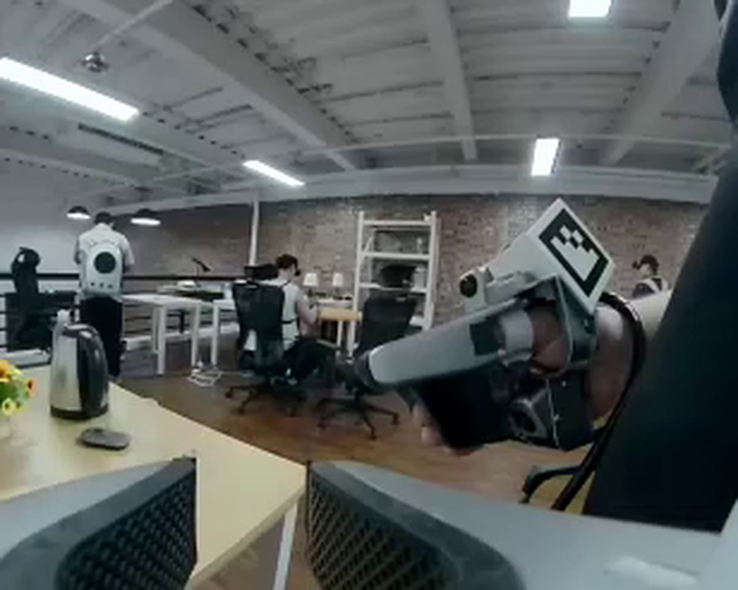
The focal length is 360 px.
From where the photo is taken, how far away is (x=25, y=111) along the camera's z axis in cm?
273.6

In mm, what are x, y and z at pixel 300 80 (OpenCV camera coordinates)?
(-546, -2068, 3168)

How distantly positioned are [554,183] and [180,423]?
16.892 feet

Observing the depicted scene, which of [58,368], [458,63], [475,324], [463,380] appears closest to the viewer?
[475,324]

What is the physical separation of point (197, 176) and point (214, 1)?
3304 mm

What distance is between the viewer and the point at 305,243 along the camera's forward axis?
5297 millimetres

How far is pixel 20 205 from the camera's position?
12.246 feet

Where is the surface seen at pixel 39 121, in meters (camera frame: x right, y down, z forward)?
(-3.955, -2.312, 3.025)

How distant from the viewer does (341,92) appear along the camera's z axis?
343.7 centimetres

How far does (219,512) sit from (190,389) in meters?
2.89

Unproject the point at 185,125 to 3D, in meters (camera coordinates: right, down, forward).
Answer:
(-2.188, -2.194, 3.906)

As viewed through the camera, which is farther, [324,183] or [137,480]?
[324,183]

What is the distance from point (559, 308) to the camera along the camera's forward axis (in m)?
0.23

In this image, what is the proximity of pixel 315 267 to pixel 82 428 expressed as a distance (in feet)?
15.49

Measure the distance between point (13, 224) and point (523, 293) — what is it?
6.45 m

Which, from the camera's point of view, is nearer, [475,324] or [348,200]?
[475,324]

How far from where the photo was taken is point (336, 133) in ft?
13.95

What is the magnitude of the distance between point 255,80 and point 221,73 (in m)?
0.41

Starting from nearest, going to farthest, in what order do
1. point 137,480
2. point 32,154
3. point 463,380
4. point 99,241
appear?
point 137,480 < point 463,380 < point 99,241 < point 32,154

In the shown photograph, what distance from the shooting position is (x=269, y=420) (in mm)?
2624

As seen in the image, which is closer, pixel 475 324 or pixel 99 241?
pixel 475 324

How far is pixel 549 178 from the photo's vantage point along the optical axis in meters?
4.70

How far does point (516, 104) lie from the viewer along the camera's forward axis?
11.658 ft
